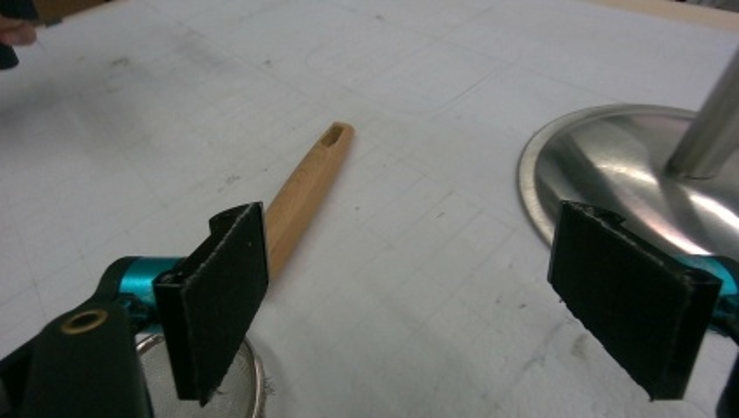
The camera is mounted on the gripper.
Query: Give me the range from the camera to the handle at 305,197.
Result: Approximately 19.6 cm.
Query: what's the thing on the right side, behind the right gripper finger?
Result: a round shiny metal base with a post
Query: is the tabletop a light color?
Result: Yes, the tabletop is whitish.
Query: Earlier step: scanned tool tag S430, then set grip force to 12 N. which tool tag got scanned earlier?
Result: S430
Query: Is the spot at pixel 677,295 farther from the camera than the spot at pixel 572,356, or is it the other way around?
Result: The spot at pixel 572,356, by depth.
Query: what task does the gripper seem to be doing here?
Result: It seems to be lining up to pick up a mesh strainer from the table.
